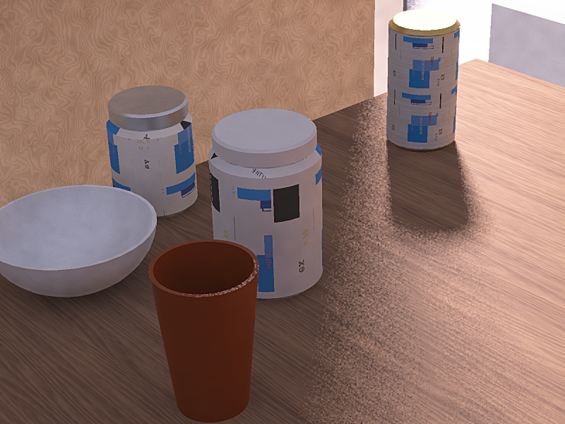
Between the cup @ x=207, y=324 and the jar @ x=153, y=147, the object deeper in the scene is the jar.
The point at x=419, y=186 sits 102.7 cm from the camera.
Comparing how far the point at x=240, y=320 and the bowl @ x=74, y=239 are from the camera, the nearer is the point at x=240, y=320.
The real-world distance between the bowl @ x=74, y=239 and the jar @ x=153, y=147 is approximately 10.0 cm.
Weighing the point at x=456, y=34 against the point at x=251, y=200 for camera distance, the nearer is the point at x=251, y=200.
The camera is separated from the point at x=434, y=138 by 107.8 cm.
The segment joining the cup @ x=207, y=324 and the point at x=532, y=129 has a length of 54.2 cm.
